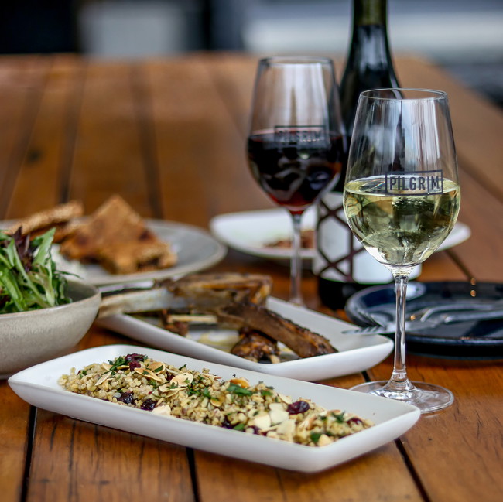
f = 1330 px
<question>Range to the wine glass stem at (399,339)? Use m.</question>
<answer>About 0.940 m.</answer>
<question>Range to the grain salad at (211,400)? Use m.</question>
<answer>About 0.863 m.</answer>
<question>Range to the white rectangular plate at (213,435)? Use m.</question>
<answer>About 0.828 m.</answer>
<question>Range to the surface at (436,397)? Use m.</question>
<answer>About 0.943 m.</answer>
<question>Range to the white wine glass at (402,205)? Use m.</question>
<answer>About 0.907 m.</answer>
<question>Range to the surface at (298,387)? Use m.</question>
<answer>About 0.890 m.</answer>
